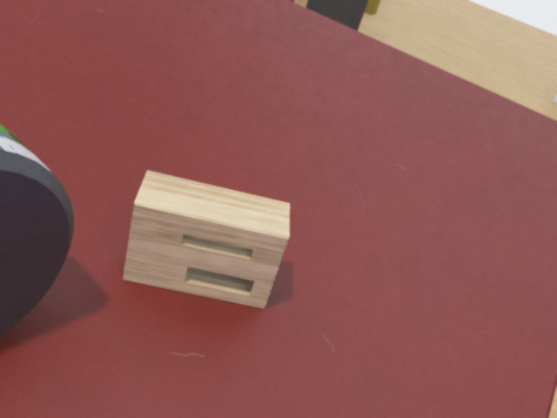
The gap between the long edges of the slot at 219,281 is 0.009 meters.
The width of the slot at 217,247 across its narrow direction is 0.006 meters.
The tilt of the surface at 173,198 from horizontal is 0 deg.
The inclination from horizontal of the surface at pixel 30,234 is 90 deg.
